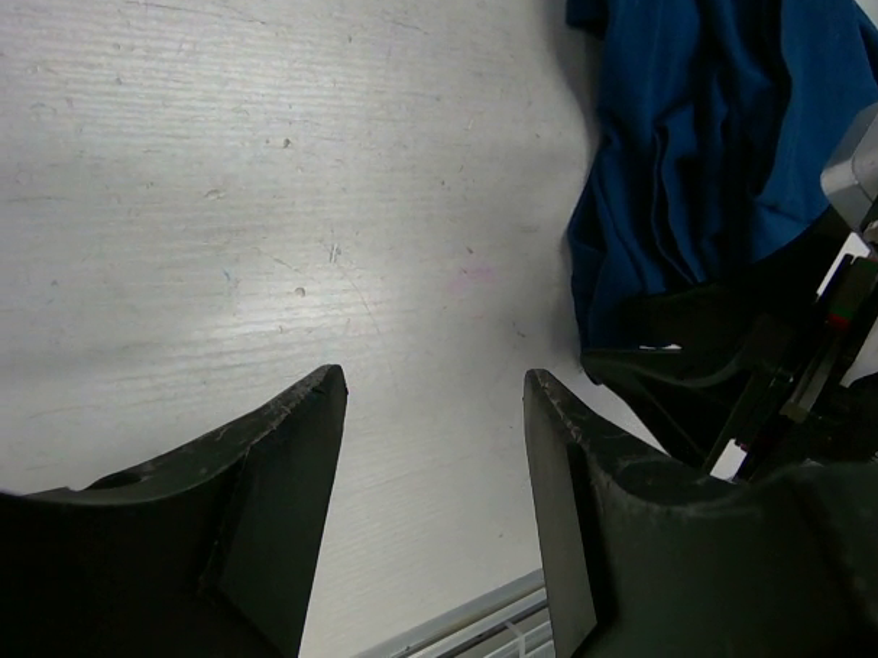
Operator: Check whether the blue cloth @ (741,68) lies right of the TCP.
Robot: yes
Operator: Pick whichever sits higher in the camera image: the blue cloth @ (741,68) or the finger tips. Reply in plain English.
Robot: In the camera image, the blue cloth @ (741,68) appears higher than the finger tips.
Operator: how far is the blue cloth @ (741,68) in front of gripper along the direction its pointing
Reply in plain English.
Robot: 17.8 cm or so.
